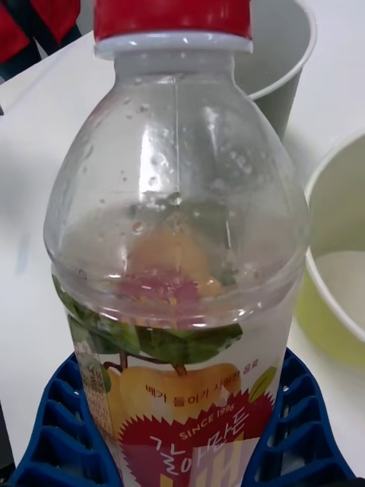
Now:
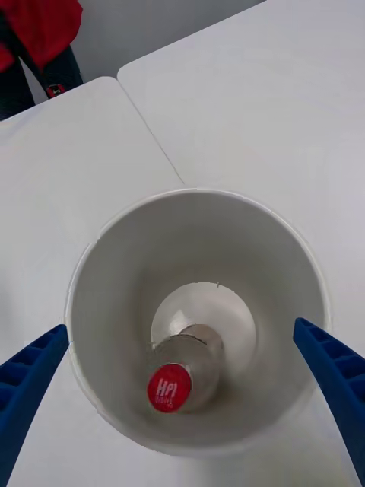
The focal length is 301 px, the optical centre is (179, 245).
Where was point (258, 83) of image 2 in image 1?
out of view
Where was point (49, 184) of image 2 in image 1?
[87, 92]
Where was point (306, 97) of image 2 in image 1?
out of view
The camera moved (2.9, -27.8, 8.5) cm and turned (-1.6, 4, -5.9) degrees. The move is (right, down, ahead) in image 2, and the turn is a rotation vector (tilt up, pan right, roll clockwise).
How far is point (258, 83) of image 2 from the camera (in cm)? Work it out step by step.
Same point in image 1: out of view, so can't triangulate
Depth ~ 61.8 cm
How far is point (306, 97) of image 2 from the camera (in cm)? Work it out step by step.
Same point in image 1: out of view, so can't triangulate
Depth ~ 59.5 cm
